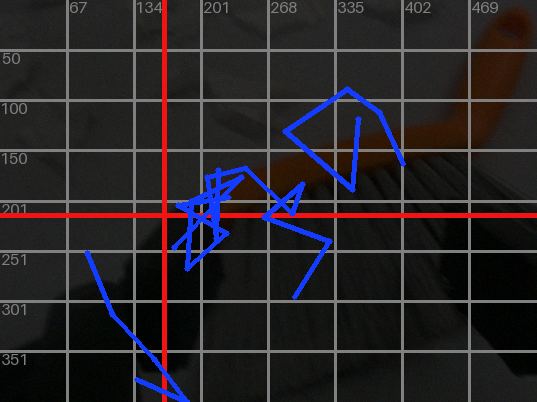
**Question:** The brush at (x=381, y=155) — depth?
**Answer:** 14.0 cm.

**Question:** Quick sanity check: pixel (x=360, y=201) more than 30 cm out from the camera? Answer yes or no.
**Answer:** No.

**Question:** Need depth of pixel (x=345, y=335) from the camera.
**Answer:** 11.3 cm.

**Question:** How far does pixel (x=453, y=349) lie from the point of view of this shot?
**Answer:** 12.0 cm.

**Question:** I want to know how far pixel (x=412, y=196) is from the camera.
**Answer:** 13.4 cm.

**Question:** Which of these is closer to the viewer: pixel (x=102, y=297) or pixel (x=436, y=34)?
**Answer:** Pixel (x=102, y=297).

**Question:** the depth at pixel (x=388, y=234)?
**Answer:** 12.6 cm.

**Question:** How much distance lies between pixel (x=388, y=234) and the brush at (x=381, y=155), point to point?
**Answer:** 3.3 cm.

